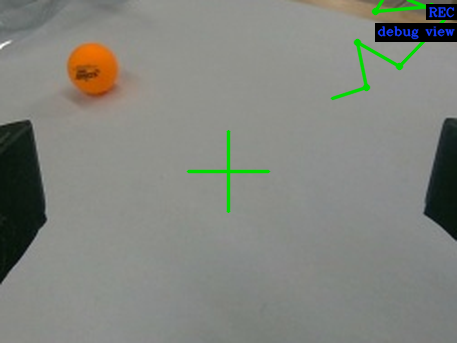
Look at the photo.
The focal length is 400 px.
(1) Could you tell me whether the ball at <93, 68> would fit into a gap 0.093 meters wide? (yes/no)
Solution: Yes.
